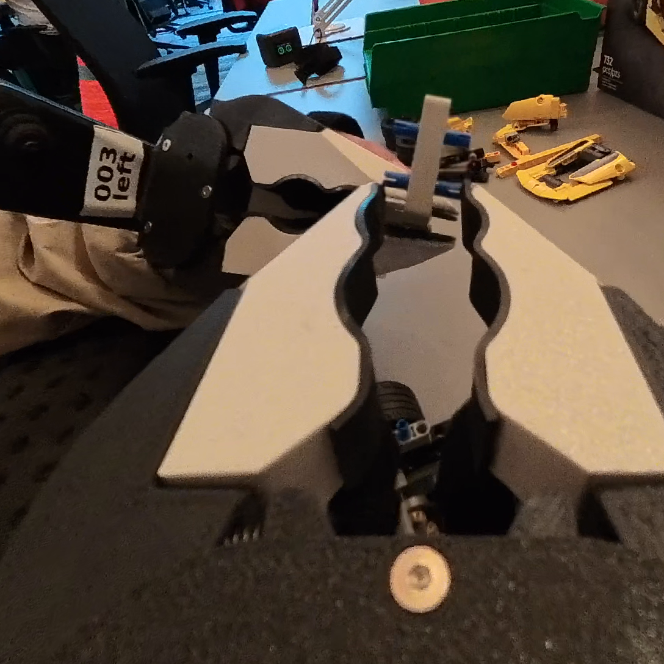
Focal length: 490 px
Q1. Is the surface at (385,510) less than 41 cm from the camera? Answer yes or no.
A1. Yes

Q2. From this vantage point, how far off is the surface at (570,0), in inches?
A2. Roughly 21.2 in from the viewpoint.

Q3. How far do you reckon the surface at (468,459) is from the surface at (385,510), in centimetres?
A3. About 4.2 cm, straight-line.

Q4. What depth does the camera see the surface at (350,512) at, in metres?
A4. That's 0.230 m.

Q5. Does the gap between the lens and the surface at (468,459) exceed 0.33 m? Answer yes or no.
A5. No

